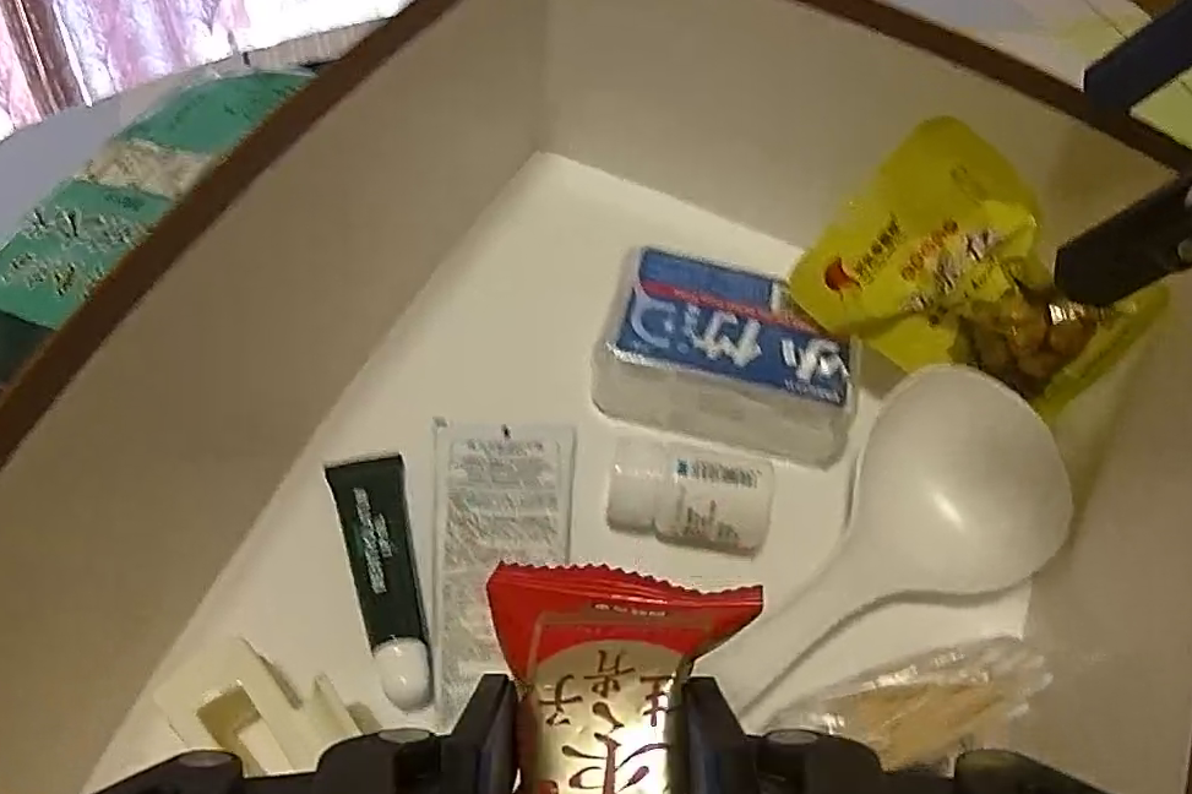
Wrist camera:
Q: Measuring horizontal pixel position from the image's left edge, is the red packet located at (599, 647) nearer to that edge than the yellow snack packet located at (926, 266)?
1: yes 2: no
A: 1: yes
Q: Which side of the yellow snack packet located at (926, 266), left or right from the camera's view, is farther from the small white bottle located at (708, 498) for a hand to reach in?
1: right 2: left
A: 1: right
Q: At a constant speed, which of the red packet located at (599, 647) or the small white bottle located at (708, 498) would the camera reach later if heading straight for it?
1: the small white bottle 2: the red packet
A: 1: the small white bottle
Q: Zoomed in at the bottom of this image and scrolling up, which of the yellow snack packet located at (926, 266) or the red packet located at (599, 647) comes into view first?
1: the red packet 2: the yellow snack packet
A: 1: the red packet
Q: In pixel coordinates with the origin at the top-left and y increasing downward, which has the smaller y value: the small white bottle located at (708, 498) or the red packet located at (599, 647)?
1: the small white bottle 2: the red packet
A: 1: the small white bottle
